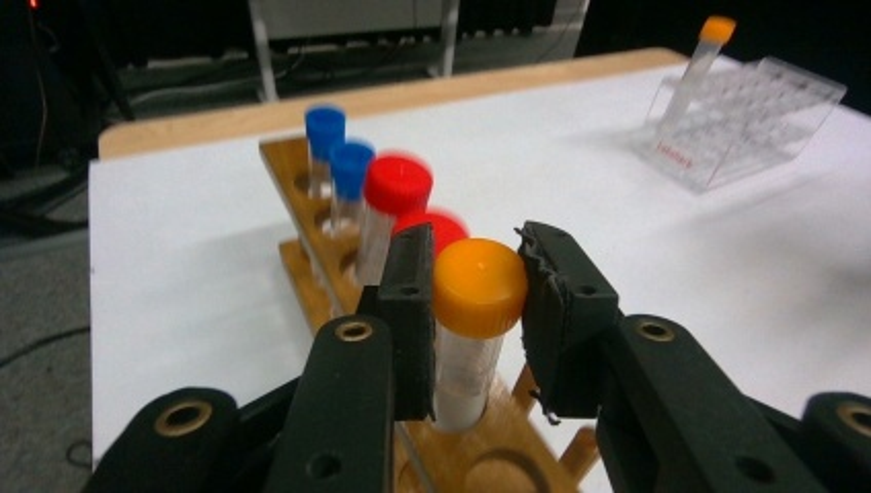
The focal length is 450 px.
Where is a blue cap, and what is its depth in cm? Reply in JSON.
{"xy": [352, 155], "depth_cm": 15.8}
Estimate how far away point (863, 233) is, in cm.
36.4
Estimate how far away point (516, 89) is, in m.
0.563
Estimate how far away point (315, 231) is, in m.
0.181
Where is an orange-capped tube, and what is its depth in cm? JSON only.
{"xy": [479, 274], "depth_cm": 8.9}
